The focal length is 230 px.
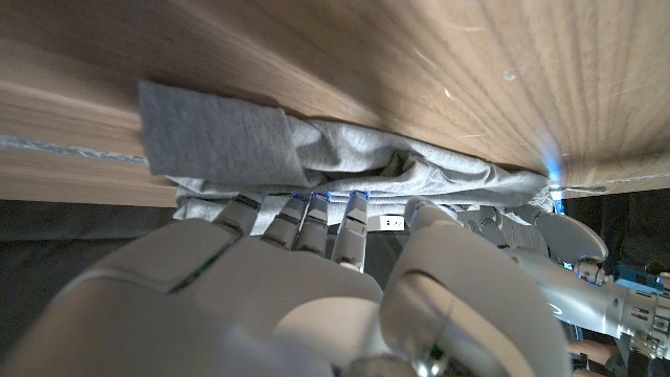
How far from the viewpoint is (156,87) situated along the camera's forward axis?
0.09 meters

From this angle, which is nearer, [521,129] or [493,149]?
[521,129]

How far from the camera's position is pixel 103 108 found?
109 mm

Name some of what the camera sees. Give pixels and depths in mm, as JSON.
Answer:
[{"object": "shorts", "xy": [241, 131], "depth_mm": 100}]

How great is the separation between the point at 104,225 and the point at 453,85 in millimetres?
467

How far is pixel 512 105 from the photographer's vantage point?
12.2 centimetres

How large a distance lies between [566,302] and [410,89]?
28.6cm

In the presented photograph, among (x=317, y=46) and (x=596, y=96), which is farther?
(x=596, y=96)

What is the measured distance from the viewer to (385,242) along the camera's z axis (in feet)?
2.71

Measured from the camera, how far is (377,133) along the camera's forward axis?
0.13m

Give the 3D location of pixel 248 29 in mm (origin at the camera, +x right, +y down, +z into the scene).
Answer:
(-26, -47, 72)

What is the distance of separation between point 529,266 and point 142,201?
20.11 inches

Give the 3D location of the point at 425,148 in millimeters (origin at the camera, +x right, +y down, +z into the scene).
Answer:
(62, -28, 153)

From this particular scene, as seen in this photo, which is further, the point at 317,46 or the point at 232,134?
the point at 232,134

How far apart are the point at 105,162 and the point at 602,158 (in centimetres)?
44.0

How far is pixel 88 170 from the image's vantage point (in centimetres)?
19.4

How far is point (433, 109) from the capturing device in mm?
123

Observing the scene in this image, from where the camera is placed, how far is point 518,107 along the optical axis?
124 mm
